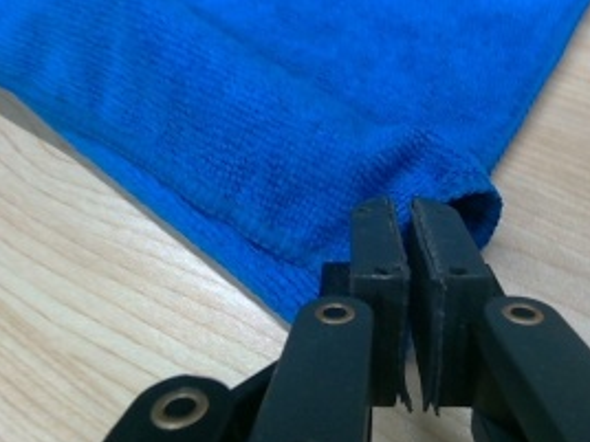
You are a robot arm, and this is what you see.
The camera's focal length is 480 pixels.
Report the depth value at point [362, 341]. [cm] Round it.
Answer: Somewhere near 6 centimetres.
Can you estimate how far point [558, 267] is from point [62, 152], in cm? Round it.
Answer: Best guess: 16 centimetres.
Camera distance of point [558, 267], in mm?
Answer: Close to 111 millimetres.
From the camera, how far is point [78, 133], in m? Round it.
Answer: Around 0.17 metres.
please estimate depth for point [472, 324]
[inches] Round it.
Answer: I'd estimate 3 inches.
